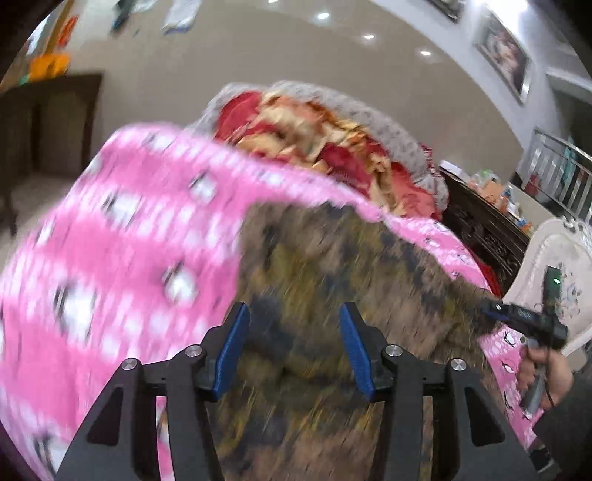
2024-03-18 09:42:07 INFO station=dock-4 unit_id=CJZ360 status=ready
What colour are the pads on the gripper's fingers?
The pads on the gripper's fingers are blue.
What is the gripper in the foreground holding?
The gripper in the foreground is open and isn't holding anything.
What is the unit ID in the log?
The unit ID in the log is CJZ360.
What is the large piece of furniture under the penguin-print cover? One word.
Bed
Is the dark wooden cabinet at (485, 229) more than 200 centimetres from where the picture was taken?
No
